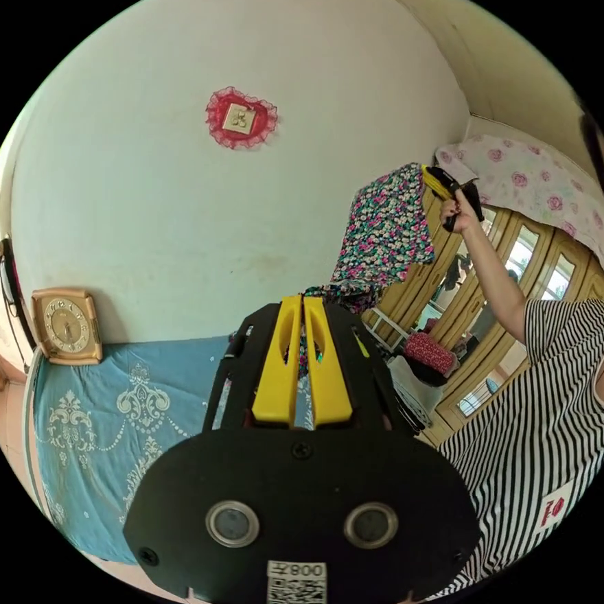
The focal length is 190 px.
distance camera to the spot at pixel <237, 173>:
0.961 m
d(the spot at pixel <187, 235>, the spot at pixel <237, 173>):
0.478 m
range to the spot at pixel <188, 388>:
1.046 m
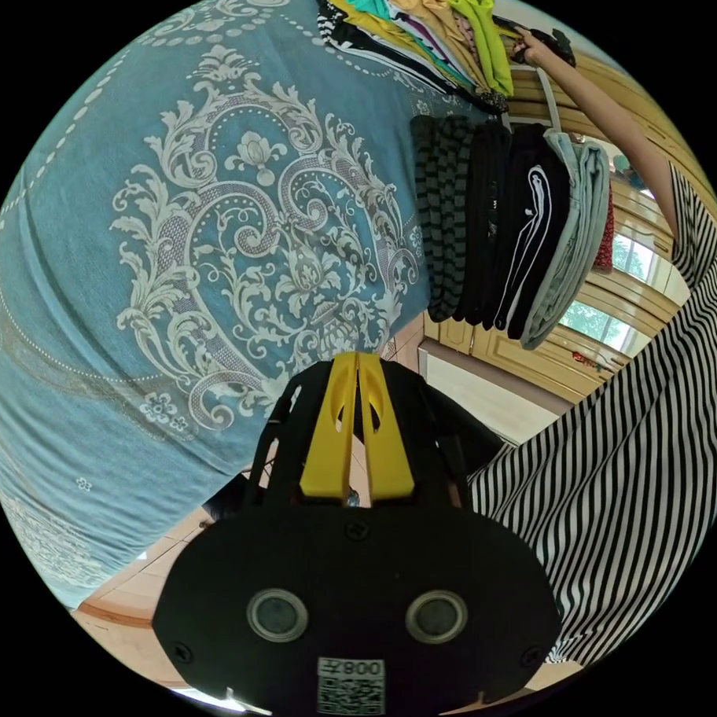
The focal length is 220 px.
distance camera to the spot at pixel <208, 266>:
0.260 m
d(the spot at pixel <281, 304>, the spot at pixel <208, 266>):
0.138 m
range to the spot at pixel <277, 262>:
0.331 m
